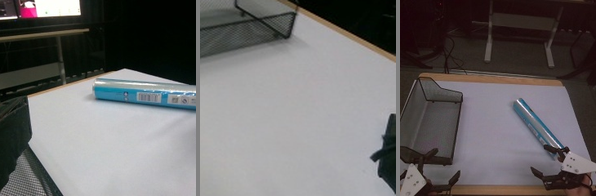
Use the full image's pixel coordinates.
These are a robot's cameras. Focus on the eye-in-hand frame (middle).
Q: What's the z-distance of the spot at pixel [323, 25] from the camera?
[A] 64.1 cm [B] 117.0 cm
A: A
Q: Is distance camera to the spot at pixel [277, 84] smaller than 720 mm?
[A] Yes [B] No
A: A
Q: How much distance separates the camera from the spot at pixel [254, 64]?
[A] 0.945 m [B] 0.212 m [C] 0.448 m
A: C
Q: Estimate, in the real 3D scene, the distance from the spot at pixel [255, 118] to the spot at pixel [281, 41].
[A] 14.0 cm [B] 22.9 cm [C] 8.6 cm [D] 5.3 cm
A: B
